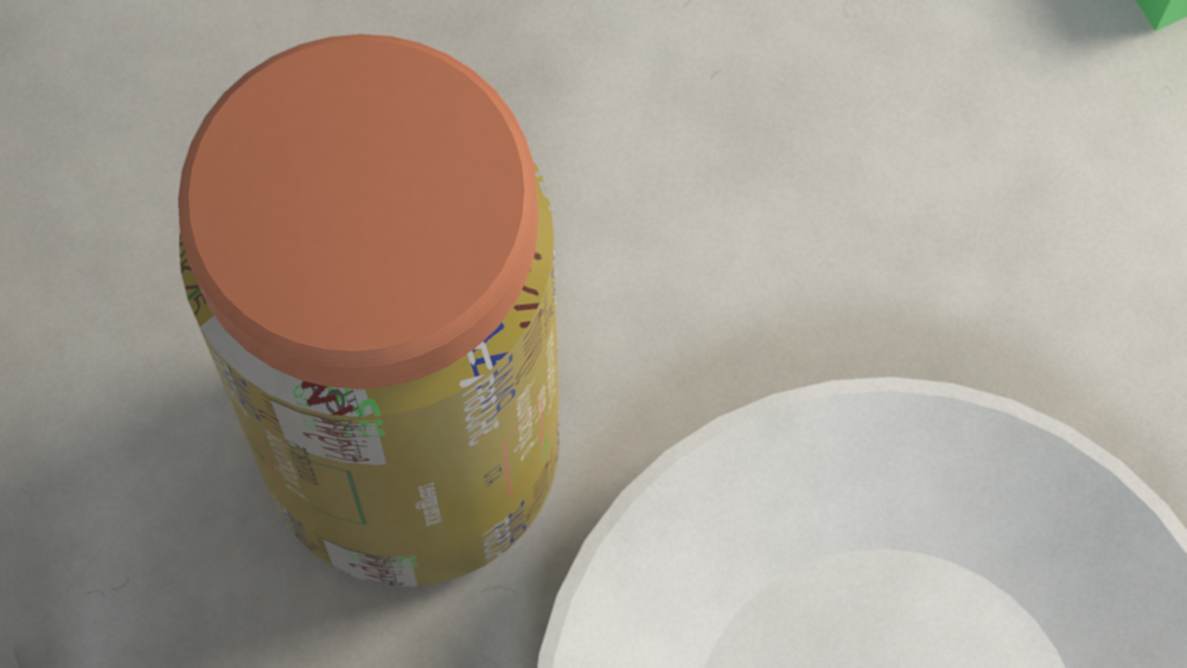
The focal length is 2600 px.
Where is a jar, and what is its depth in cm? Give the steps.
Position in the image: (379, 301)
Edge pixels: (220, 378), (553, 236)
Apparent size = √((553 − 220)² + (378 − 236)²) = 362 px
Physical size ≈ 6.1 cm
Depth = focal length × physical size ÷ apparent size = 2600 × 6.1 ÷ 362 = 43.8 cm
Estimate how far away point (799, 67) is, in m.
0.576
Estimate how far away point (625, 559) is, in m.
0.520
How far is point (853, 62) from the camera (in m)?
0.576
